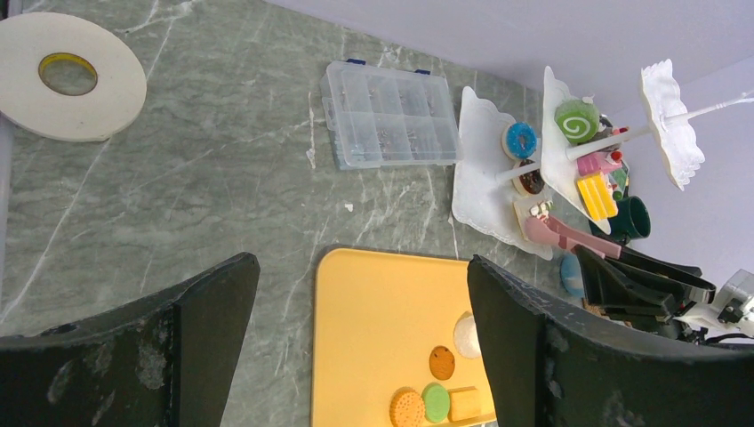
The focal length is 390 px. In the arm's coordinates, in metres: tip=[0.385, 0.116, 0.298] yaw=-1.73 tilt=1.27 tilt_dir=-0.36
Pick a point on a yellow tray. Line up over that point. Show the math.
Yellow tray: at (391, 298)
Where the gripper would land: (216, 309)
Gap right in the image ≈ 0.212 m
Gap up in the image ≈ 0.026 m
Image right, in the arm's axes = (cos(yaw), sin(yaw)) = (cos(-1.73), sin(-1.73)) = (-0.159, -0.987)
Image up, in the arm's axes = (-sin(yaw), cos(yaw)) = (0.987, -0.159)
Move = gap right × image right + gap up × image up = 0.212 × (-0.159, -0.987) + 0.026 × (0.987, -0.159) = (-0.008, -0.213) m
Target = tip + move = (0.385, 0.116) + (-0.008, -0.213) = (0.377, -0.097) m
Distance to move = √((-0.008)² + (-0.213)²) = 0.213 m
Already lined up (within 0.02 m)? 0.213 ≥ 0.02, so no
